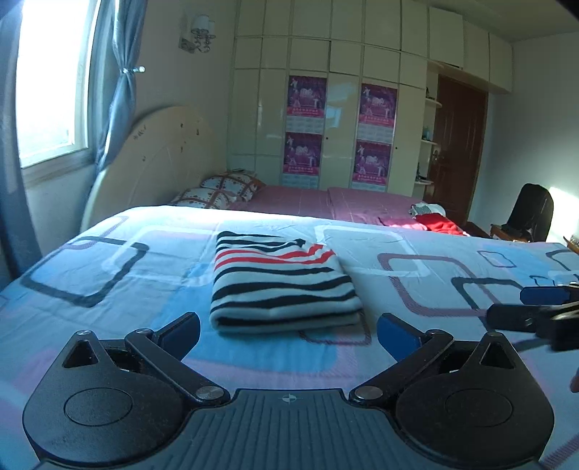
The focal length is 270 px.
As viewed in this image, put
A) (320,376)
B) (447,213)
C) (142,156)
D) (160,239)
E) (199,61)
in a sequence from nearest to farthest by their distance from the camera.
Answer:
(320,376)
(160,239)
(142,156)
(199,61)
(447,213)

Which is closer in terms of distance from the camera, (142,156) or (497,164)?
(142,156)

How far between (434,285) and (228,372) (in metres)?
0.441

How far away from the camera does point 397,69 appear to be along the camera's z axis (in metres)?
2.252

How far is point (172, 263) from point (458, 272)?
0.640 metres

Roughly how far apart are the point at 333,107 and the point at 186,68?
1610mm

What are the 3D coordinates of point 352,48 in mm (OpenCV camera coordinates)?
(684, -2170, 2191)

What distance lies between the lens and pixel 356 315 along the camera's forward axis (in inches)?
15.30

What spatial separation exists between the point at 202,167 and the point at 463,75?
10.583ft

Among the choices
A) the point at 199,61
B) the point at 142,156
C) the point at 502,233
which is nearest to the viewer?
the point at 142,156

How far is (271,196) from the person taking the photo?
6.980 ft

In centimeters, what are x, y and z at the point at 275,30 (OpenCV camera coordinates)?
(-12.2, -236.6, 215.2)

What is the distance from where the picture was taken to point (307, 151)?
279.9 centimetres

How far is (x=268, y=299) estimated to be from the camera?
0.369 metres

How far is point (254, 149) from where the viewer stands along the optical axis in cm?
282.3

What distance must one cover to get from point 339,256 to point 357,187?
255.7cm

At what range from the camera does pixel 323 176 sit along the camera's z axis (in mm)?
2922

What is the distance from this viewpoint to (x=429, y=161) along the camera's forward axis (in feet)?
10.176

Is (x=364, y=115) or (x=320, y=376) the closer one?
(x=320, y=376)

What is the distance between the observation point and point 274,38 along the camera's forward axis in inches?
86.62

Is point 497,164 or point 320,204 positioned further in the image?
point 497,164

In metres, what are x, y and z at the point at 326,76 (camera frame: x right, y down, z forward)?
(0.408, -1.861, 2.386)

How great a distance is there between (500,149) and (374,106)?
1896 mm
